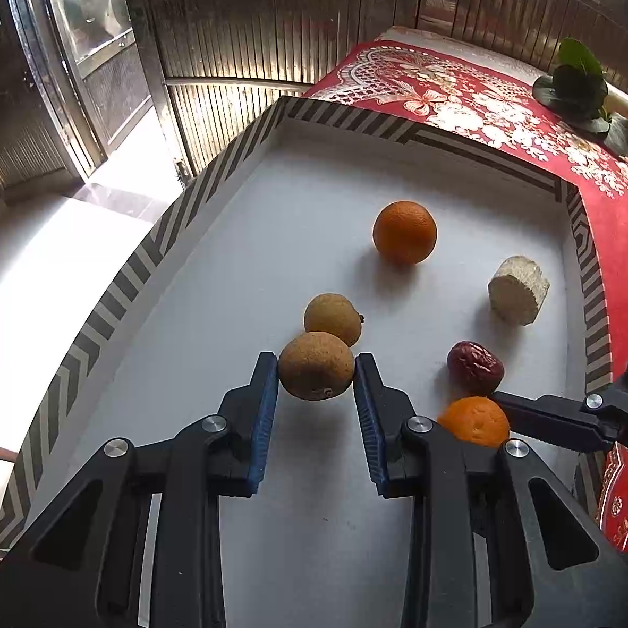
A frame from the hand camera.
Select farther or closer: relative to the camera, which way must the brown fruit seen at column 315, row 373 move to reach the white tray seen at column 190, row 215?
(A) farther (B) closer
=> (A)
Which direction, right or left, would a robot push the brown fruit seen at column 315, row 373 to get it to the white tray seen at column 190, row 215?
(A) left (B) right
=> (A)
Which way, up or down in the image, would the white tray seen at column 190, row 215 have to slide to end up at the brown fruit seen at column 315, row 373?
(A) up (B) down
=> (B)
Given a maximum jaw aperture of 0.06 m, is the brown fruit seen at column 315, row 373 too wide to be grasped between the jaws?
(A) No (B) Yes
=> (A)
